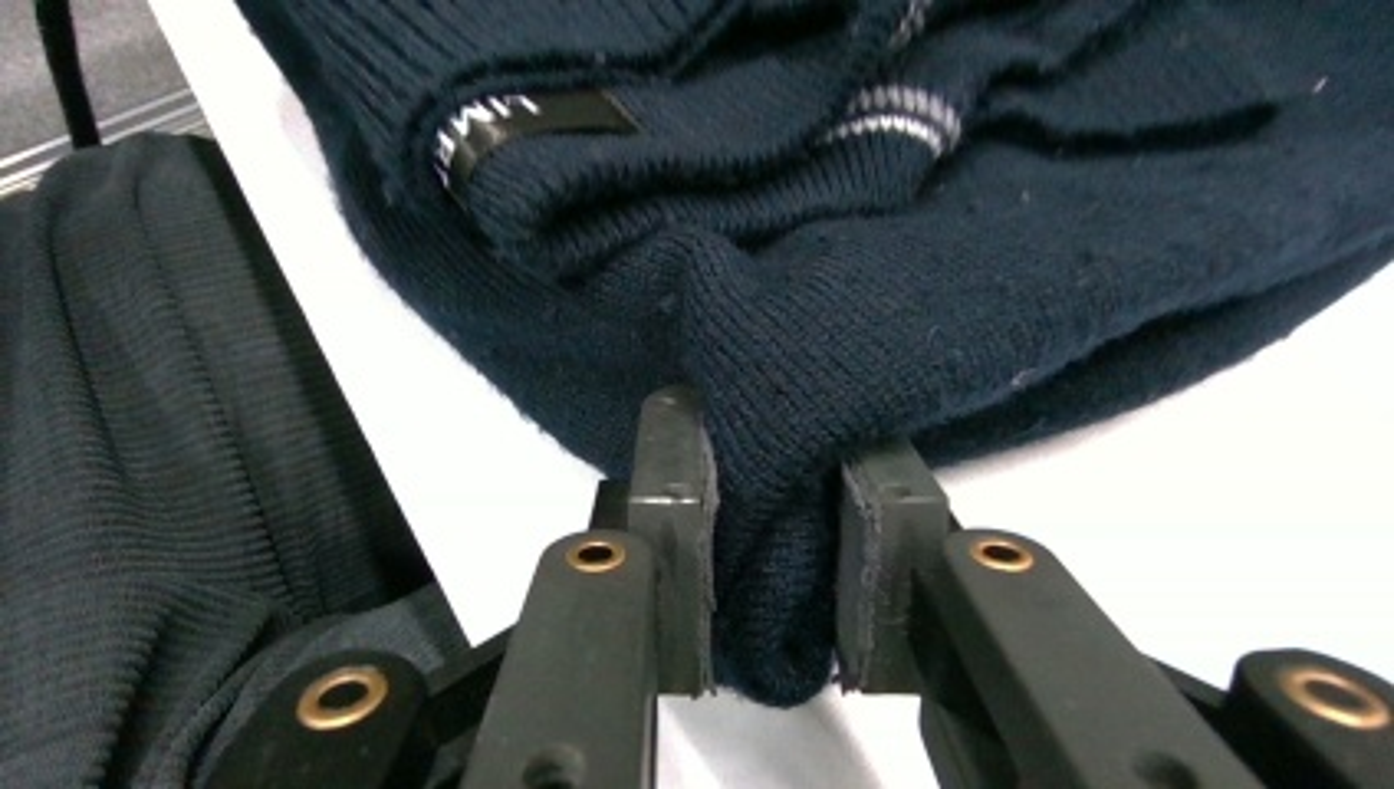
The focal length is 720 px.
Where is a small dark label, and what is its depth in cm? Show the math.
Position in the image: (501, 119)
Endpoints: (436, 159), (609, 96)
Apparent size = √((609 − 436)² + (159 − 96)²) = 184 px
Actual size ≈ 2.5 cm
Depth = focal length × actual size ÷ apparent size = 720 × 2.5 ÷ 184 = 9.8 cm
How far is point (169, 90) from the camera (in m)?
1.093
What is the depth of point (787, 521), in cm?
8.3
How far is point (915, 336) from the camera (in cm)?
8.4
